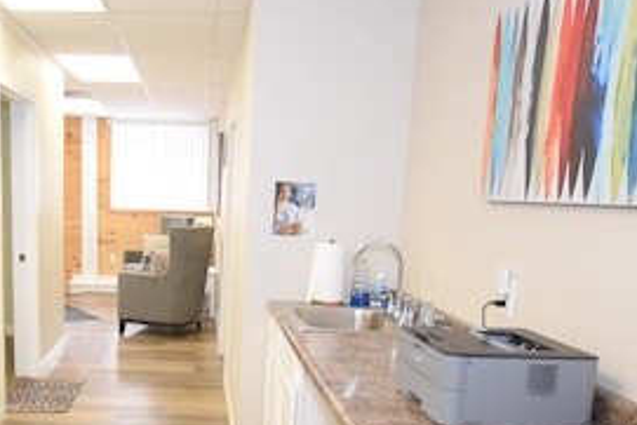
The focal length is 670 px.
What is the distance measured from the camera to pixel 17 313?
15.1ft

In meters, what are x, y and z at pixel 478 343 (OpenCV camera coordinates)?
(0.38, 0.33, 1.73)

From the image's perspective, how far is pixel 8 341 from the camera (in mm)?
5385

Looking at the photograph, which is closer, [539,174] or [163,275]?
[539,174]

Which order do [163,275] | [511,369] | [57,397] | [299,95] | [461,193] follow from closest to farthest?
1. [511,369]
2. [461,193]
3. [299,95]
4. [57,397]
5. [163,275]

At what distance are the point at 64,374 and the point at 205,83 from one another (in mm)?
3048

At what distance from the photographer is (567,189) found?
78.0 inches

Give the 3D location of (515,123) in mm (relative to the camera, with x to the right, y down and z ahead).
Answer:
(577, -253, 2320)

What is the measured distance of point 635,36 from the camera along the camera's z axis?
177 cm

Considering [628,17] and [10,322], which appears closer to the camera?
[628,17]

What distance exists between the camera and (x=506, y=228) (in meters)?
2.36

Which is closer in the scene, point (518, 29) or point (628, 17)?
point (628, 17)

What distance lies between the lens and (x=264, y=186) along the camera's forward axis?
11.1ft

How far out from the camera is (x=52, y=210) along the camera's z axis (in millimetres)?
5241

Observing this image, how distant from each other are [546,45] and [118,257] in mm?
8135

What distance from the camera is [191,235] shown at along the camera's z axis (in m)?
6.47

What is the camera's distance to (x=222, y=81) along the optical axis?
6.31 metres

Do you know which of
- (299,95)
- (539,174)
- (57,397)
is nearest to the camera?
(539,174)

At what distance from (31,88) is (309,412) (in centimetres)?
333

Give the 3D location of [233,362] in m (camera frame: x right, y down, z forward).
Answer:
(-0.50, 0.88, 3.82)

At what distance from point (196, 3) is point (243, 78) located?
1.89 ft

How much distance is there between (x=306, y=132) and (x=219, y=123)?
19.6ft

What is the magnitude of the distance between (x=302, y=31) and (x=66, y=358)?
3.54 meters
